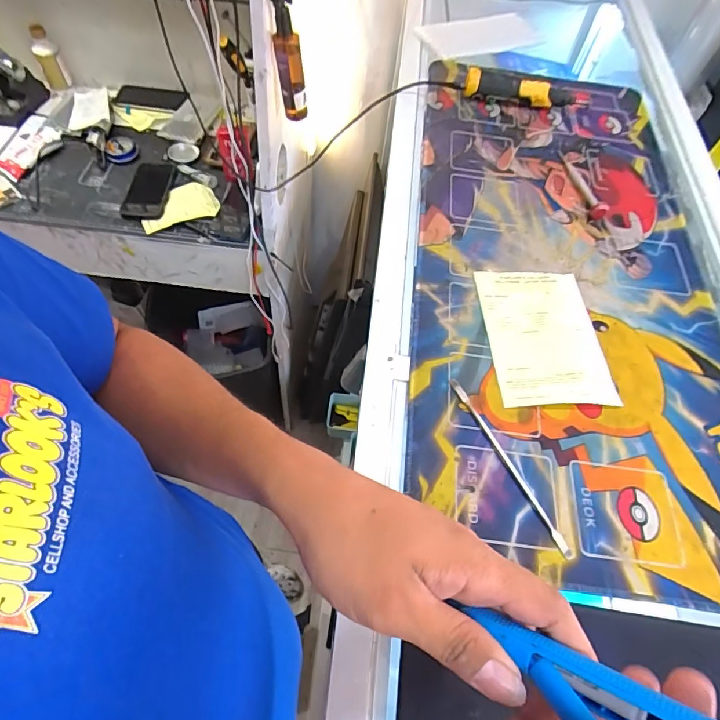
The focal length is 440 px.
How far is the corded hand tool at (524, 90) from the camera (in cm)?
58.1
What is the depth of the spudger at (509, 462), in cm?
35.0
